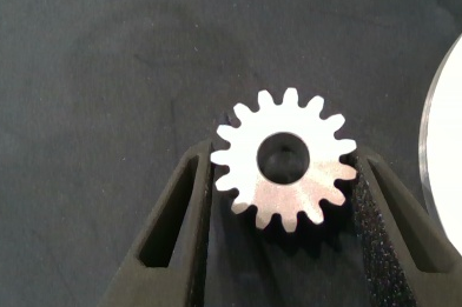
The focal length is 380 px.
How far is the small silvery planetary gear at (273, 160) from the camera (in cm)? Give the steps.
Physical span: about 3.7 cm
Endpoints: (211, 160), (338, 160)
Apparent span = 338 - 211 = 127 px
Depth = focal length * physical span / apparent span = 380 * 3.7 / 127 = 11.1 cm
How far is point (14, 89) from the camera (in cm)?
14.7
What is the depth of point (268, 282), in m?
0.132
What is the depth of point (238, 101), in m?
0.140
